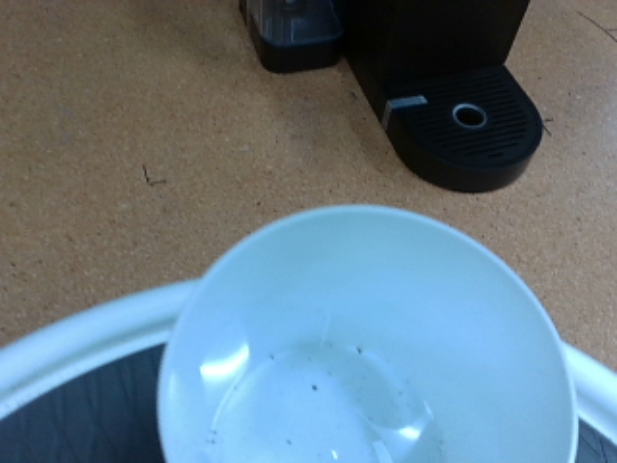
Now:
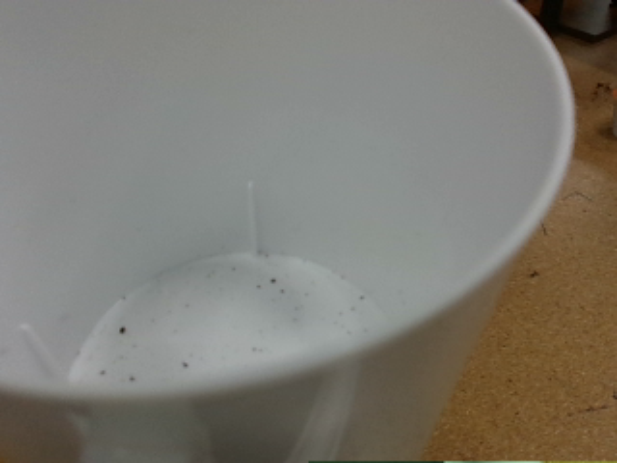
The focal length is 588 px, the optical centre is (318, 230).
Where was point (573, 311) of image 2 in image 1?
out of view
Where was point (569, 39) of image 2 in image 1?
out of view
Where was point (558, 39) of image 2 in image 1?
out of view
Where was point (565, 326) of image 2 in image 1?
out of view
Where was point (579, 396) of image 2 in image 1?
out of view
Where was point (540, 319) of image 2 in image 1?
out of view
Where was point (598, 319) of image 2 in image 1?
out of view
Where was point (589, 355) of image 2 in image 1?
out of view
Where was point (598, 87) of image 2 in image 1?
out of view
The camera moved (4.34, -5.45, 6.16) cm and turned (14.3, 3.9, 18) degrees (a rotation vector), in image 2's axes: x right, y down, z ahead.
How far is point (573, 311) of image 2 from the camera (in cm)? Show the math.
Same point in image 1: out of view, so can't triangulate
Estimated depth: about 45.2 cm
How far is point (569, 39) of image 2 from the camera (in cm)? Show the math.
Same point in image 1: out of view, so can't triangulate
Estimated depth: about 81.3 cm
